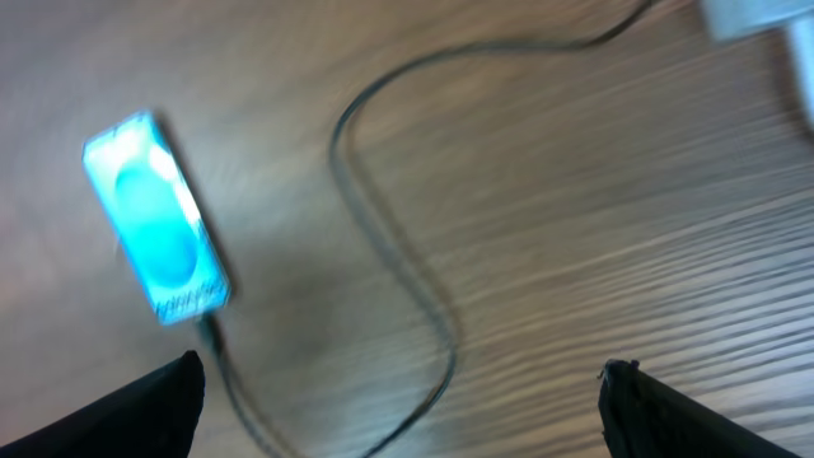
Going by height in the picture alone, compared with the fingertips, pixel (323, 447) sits lower.
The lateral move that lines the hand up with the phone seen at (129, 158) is 19.8 cm to the left.
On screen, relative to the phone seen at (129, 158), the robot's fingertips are lower.
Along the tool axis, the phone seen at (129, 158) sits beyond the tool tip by 21.5 cm.
